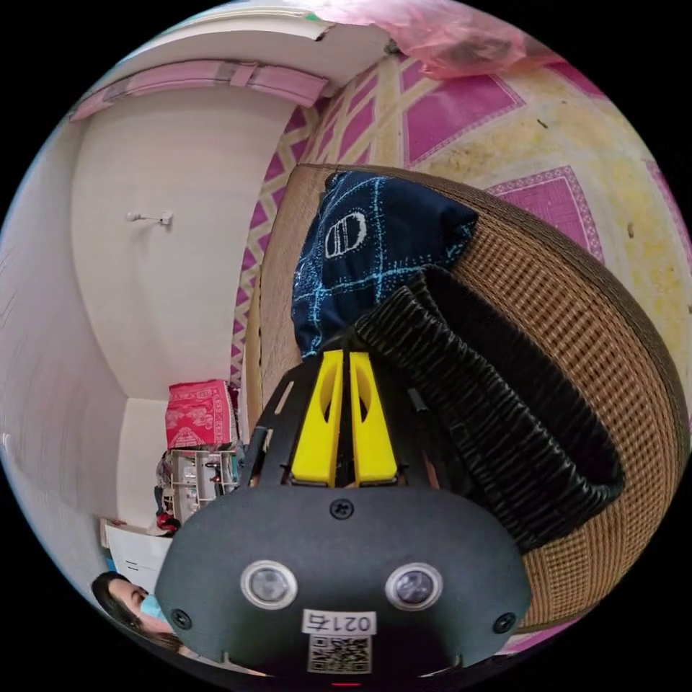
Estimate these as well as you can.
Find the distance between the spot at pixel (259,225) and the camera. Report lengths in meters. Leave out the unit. 1.616
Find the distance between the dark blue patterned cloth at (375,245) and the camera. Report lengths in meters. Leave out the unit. 0.189
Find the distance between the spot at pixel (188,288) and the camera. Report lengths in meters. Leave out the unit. 1.803
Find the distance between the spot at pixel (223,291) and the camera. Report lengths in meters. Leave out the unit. 2.010
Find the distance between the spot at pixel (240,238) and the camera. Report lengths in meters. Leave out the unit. 1.649
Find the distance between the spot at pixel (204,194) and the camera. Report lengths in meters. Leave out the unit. 1.198
